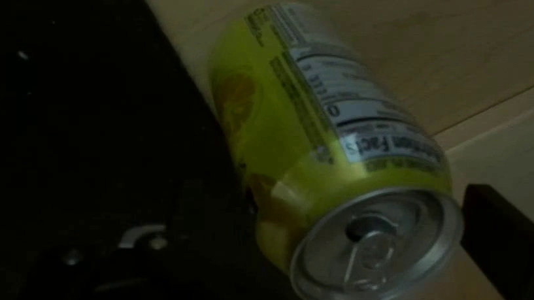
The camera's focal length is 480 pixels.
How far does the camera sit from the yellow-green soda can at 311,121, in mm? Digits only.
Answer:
146
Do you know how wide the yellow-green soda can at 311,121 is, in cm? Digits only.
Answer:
5.6
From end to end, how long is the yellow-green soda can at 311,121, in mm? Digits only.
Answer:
128
